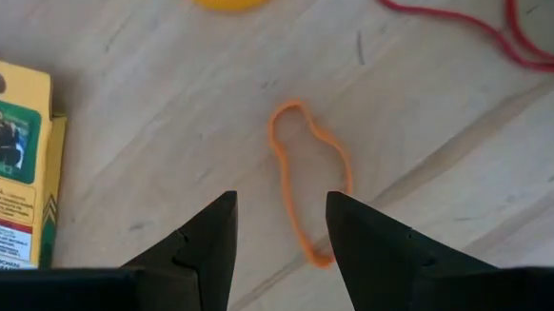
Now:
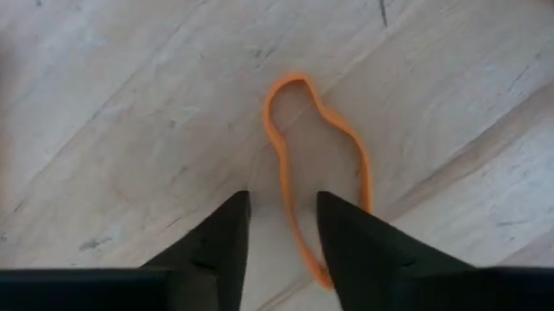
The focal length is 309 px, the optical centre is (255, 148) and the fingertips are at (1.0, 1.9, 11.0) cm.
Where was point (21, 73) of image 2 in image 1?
[92, 98]
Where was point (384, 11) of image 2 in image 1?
[361, 54]
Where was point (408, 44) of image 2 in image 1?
[380, 77]
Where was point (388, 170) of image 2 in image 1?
[366, 175]
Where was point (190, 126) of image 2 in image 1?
[214, 138]
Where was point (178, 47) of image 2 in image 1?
[206, 80]
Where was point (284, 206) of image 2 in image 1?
[284, 201]
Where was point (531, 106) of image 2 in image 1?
[480, 126]
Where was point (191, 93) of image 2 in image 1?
[215, 114]
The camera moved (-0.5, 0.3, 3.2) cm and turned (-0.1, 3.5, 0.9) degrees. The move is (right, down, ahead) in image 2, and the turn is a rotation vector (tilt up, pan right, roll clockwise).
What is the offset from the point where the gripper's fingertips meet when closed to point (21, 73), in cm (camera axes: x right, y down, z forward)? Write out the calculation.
In image 1: (92, 98)
Lens distortion: small
Without the rotation = (92, 98) rotated by (0.1, -3.5, -0.9) degrees = (66, 98)
Disparity in x = 66 - 21 = 45 px
Pixels from centre = 66 - 255 = -189 px
Depth = (focal length * move right - pixels from centre * move ahead) / disparity = (309 * (-0.5) - (-189) * 3.2) / 45 = (-154.5 - (-604.8)) / 45 = 450.3 / 45 = 10.0 cm
Right of the camera = (x - centre x) * depth / focal length = (21 - 255) * 10.0 / 309 = -7.6 cm
Down from the camera = (y - centre y) * depth / focal length = (73 - 148) * 10.0 / 309 = -2.4 cm
From the fingertips = (right, down, depth) - fingertips = (-7.6, -2.4, 10.0) - (1.0, 1.9, 11.0) = (-8.6, -4.3, -1.0) cm
If I closed now, would that point be between the fingertips? no
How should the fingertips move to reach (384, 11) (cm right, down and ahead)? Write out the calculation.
In image 1: (361, 54)
Lens distortion: small
Without the rotation = (361, 54) rotated by (0.1, -3.5, -0.9) degrees = (339, 54)
Disparity in x = 339 - 384 = -45 px
Pixels from centre = 339 - 255 = 84 px
Depth = (focal length * move right - pixels from centre * move ahead) / disparity = (309 * (-0.5) - 84 * 3.2) / (-45) = (-154.5 - 268.8) / (-45) = -423.3 / (-45) = 9.4 cm
Right of the camera = (x - centre x) * depth / focal length = (384 - 255) * 9.4 / 309 = 3.9 cm
Down from the camera = (y - centre y) * depth / focal length = (11 - 148) * 9.4 / 309 = -4.2 cm
From the fingertips = (right, down, depth) - fingertips = (3.9, -4.2, 9.4) - (1.0, 1.9, 11.0) = (2.9, -6.1, -1.6) cm
If I closed now, would that point be between the fingertips? no
